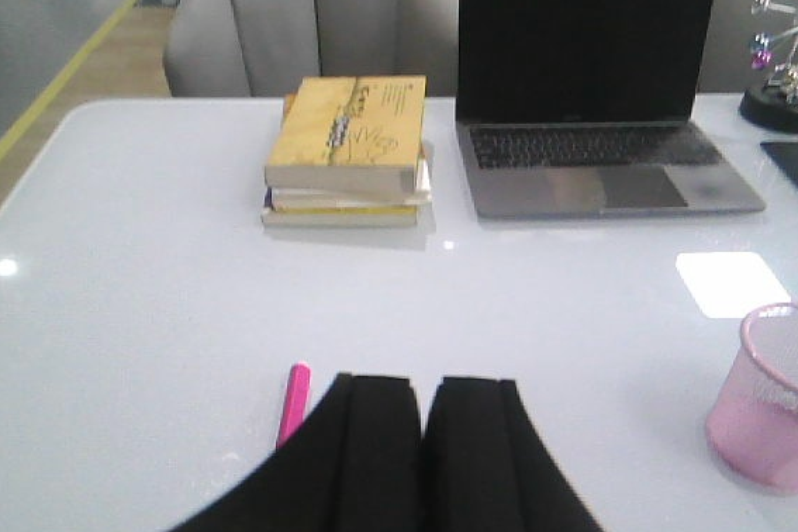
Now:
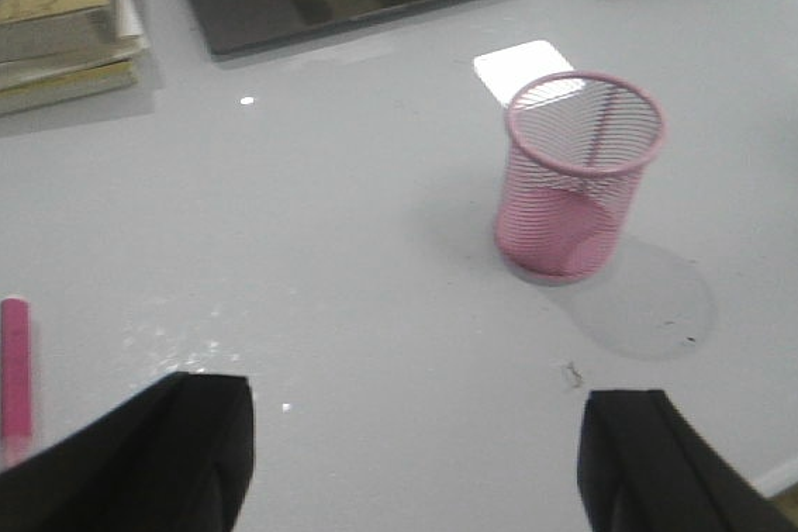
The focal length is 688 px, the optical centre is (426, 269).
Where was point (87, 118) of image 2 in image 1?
[373, 245]
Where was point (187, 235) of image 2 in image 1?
[433, 356]
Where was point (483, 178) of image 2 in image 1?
[699, 374]
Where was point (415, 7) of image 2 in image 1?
[656, 212]
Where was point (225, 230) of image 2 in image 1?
[464, 359]
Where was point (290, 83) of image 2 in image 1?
[536, 252]
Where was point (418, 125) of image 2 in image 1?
[644, 313]
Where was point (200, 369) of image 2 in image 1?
hidden
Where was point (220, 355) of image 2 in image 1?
hidden
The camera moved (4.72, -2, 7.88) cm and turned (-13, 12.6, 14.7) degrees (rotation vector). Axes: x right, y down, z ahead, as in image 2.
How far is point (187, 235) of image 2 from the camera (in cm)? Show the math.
Match in image 1: (433, 356)
Lens distortion: small
Without the rotation = (433, 356) rotated by (13, -12.6, -14.7) degrees = (283, 216)
Disparity in x = 283 − 187 = 96 px
Pixels from centre = 283 − 426 = -143 px
Depth = (focal length × move right − pixels from centre × move ahead) / disparity = (688 × 4.72 − (-143) × 7.88) / 96 = (3247.36 − (-1126.84)) / 96 = 4374.2 / 96 = 45.6 cm
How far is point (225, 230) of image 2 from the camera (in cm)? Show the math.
Match in image 1: (464, 359)
Lens distortion: small
Without the rotation = (464, 359) rotated by (13, -12.6, -14.7) degrees = (314, 210)
Disparity in x = 314 − 225 = 89 px
Pixels from centre = 314 − 426 = -112 px
Depth = (focal length × move right − pixels from centre × move ahead) / disparity = (688 × 4.72 − (-112) × 7.88) / 89 = (3247.36 − (-882.56)) / 89 = 4129.92 / 89 = 46.4 cm
